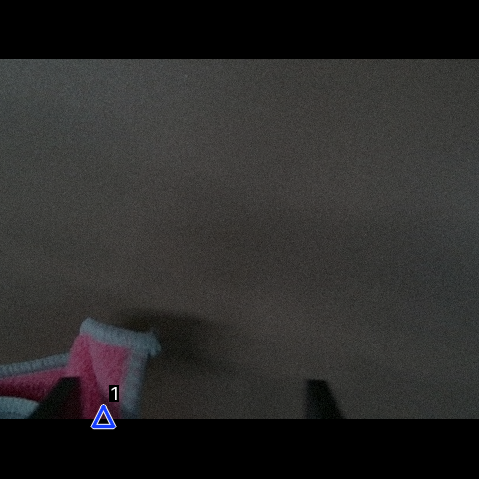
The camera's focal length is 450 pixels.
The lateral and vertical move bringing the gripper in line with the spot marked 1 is three centimetres left and zero centimetres down.
